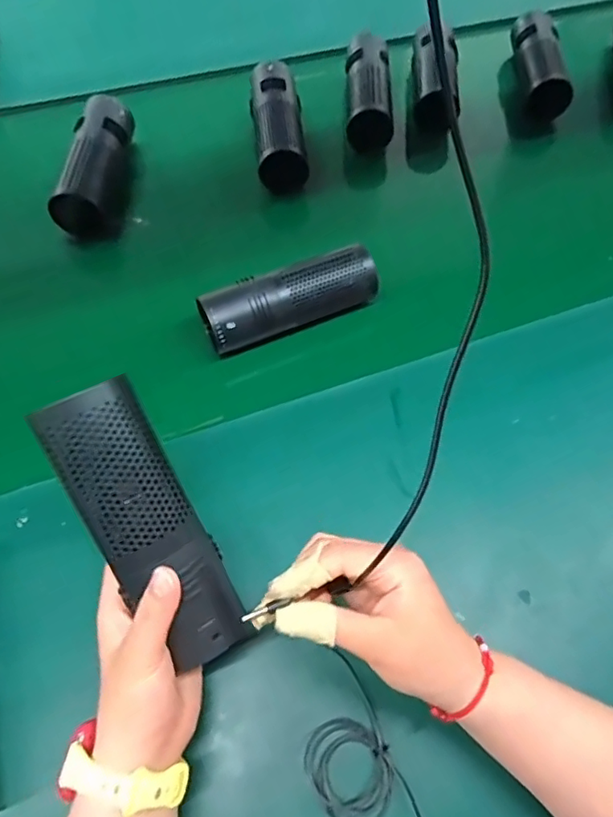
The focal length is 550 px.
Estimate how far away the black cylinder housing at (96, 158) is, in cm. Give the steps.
Edges: (121, 102), (73, 237)
Real size ≈ 15.5 cm
Apparent size = sqrt((121 - 73)^2 + (237 - 102)^2) = 143 px
Distance from the camera = focal length * real size / apparent size = 550 * 15.5 / 143 = 59.6 cm
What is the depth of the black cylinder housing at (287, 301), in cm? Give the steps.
Edges: (207, 328), (376, 266)
Real size ≈ 16.6 cm
Apparent size = sqrt((376 - 207)^2 + (328 - 266)^2) = 180 px
Distance from the camera = focal length * real size / apparent size = 550 * 16.6 / 180 = 50.7 cm
